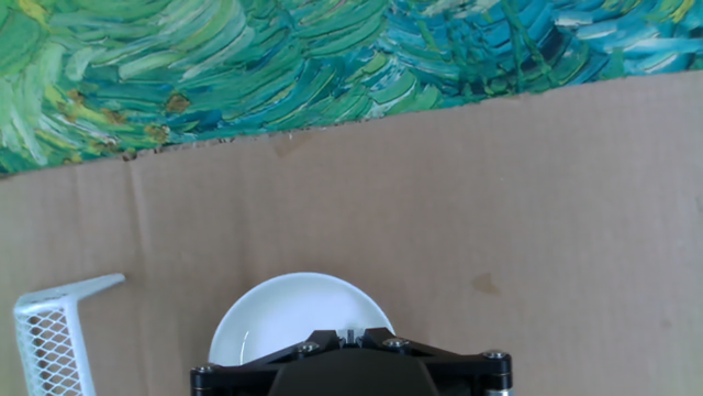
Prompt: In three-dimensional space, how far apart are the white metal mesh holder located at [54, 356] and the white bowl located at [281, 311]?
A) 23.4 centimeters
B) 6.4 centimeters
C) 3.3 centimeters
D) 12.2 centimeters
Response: D

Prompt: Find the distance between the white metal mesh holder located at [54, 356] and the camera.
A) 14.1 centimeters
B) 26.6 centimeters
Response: B

